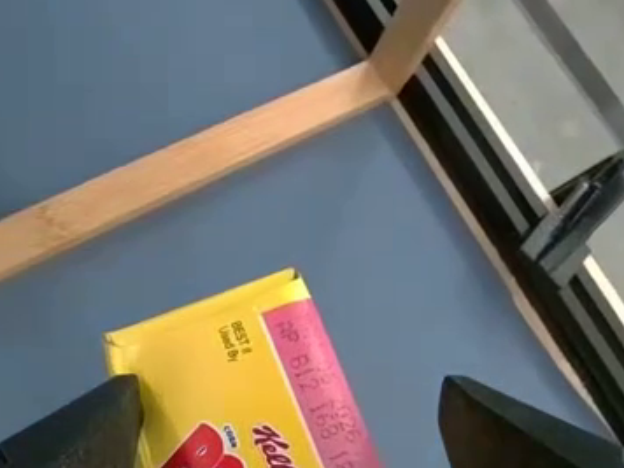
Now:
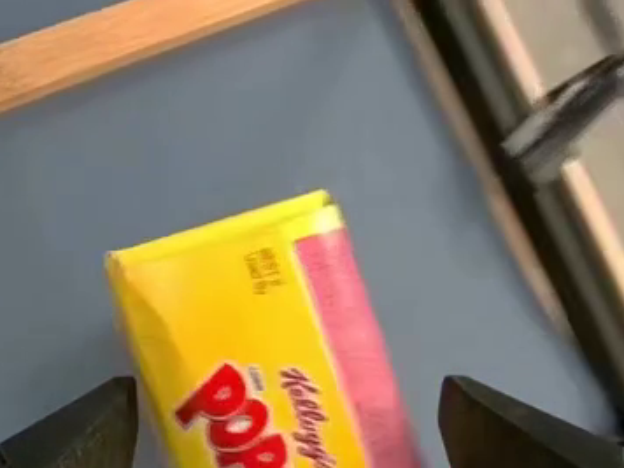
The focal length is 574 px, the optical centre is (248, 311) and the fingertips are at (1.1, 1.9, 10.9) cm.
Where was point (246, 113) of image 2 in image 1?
[268, 238]
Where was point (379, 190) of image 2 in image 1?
[396, 295]
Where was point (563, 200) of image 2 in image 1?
[586, 297]
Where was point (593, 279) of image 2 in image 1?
out of view
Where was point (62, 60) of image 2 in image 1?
[103, 207]
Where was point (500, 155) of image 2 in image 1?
[519, 258]
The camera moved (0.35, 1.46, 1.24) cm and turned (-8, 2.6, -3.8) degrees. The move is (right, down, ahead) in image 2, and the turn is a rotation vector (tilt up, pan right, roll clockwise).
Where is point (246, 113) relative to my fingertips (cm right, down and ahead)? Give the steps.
In image 1: (268, 238)
Lens distortion: small
Corrected for the turn = (268, 238) rotated by (8, -2.6, 3.8) degrees = (250, 155)
Shift in y = 155 - 113 = 42 px
Pixels from centre = 155 - 311 = -156 px
Depth = (focal length * move down - pixels from centre * move ahead) / shift = (574 * 1.46 - (-156) * 1.24) / 42 = (838.04 - (-193.44)) / 42 = 1031.48 / 42 = 24.6 cm
Right of the camera = (x - centre x) * depth / focal length = (246 - 248) * 24.6 / 574 = -0.1 cm
Down from the camera = (y - centre y) * depth / focal length = (113 - 311) * 24.6 / 574 = -8.5 cm
From the fingertips = (right, down, depth) - fingertips = (-0.1, -8.5, 24.6) - (1.1, 1.9, 10.9) = (-1.2, -10.4, 13.7) cm
Is that point where the fingertips would close? no
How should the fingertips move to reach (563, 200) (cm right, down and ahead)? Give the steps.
In image 1: (586, 297)
Lens distortion: small
Corrected for the turn = (586, 297) rotated by (8, -2.6, 3.8) degrees = (558, 239)
Shift in y = 239 - 200 = 39 px
Pixels from centre = 239 - 311 = -72 px
Depth = (focal length * move down - pixels from centre * move ahead) / shift = (574 * 1.46 - (-72) * 1.24) / 39 = (838.04 - (-89.28)) / 39 = 927.32 / 39 = 23.8 cm
Right of the camera = (x - centre x) * depth / focal length = (563 - 248) * 23.8 / 574 = 13.1 cm
Down from the camera = (y - centre y) * depth / focal length = (200 - 311) * 23.8 / 574 = -4.6 cm
From the fingertips = (right, down, depth) - fingertips = (13.1, -4.6, 23.8) - (1.1, 1.9, 10.9) = (12.0, -6.5, 12.9) cm
Is that point where the fingertips would close? no
